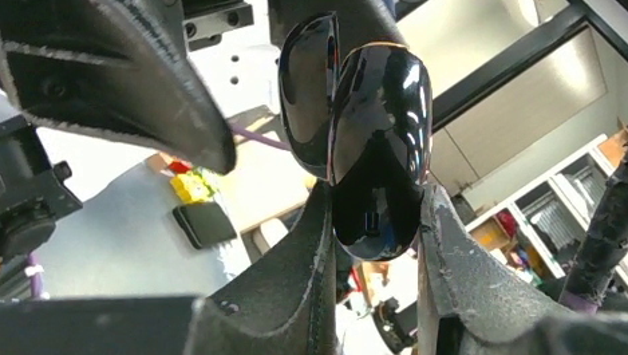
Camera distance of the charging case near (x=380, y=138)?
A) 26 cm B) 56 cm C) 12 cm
C
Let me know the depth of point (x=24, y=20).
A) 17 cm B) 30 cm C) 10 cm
A
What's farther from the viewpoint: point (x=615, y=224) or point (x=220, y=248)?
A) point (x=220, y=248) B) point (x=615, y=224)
A
